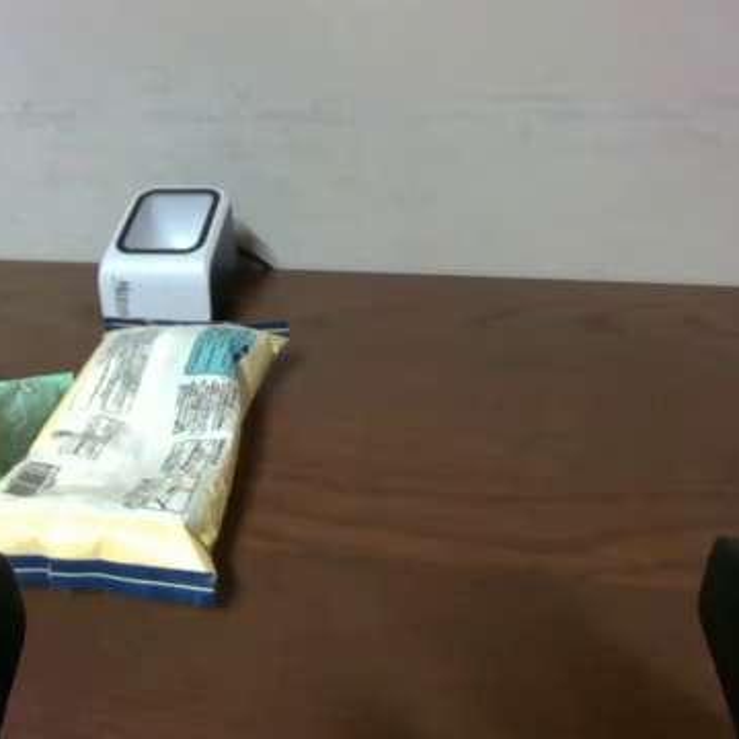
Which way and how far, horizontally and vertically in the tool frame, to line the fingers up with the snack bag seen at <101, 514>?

11.1 cm left, then 11.2 cm down

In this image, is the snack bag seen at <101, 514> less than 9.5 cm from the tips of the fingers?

no

